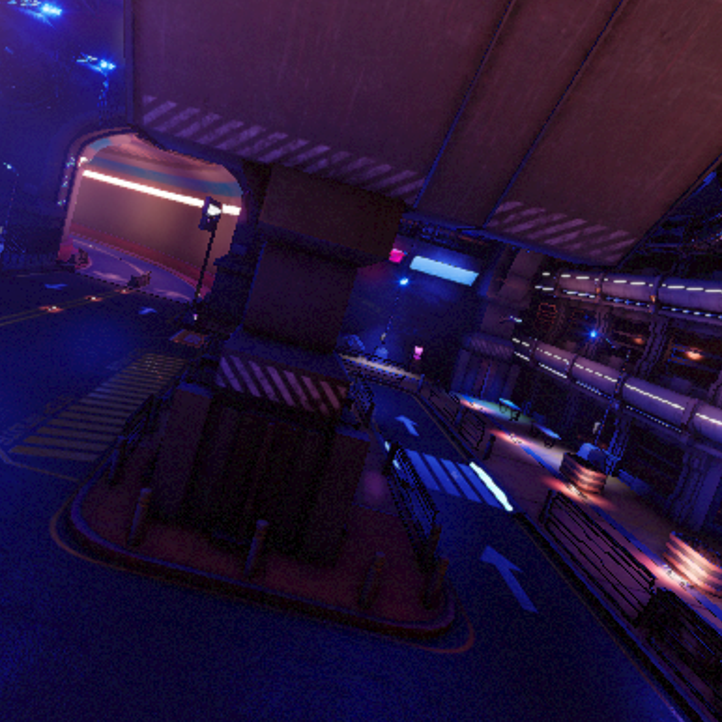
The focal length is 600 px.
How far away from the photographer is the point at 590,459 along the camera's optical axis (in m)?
29.2

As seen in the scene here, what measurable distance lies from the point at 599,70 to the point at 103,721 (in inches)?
449

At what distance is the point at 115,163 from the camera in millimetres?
71464

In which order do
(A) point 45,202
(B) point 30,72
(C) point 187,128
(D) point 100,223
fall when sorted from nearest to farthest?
(C) point 187,128 → (B) point 30,72 → (A) point 45,202 → (D) point 100,223

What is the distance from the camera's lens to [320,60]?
9.66 meters

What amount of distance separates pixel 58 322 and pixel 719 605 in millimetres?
25969

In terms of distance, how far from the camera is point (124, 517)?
1150 cm

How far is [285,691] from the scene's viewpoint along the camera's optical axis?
29.1ft

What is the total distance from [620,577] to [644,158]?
37.8ft

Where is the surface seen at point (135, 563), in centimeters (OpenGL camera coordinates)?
(-401, -356, -1038)

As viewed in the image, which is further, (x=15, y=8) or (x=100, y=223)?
(x=100, y=223)

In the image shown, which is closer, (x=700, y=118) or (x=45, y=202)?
(x=700, y=118)

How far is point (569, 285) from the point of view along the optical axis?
36775 millimetres

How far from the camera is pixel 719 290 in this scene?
24.7 meters

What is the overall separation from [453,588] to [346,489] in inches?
144

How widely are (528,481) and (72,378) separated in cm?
1702

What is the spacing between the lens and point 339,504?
12.3 m

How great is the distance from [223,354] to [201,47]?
568cm

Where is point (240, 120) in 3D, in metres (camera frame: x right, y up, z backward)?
(-2.27, 4.48, -10.71)

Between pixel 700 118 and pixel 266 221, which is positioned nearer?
pixel 700 118

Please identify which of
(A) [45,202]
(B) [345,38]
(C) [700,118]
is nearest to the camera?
(B) [345,38]

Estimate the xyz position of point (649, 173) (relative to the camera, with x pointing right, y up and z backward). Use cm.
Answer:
(493, 329, -1081)

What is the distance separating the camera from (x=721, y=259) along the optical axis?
2694cm
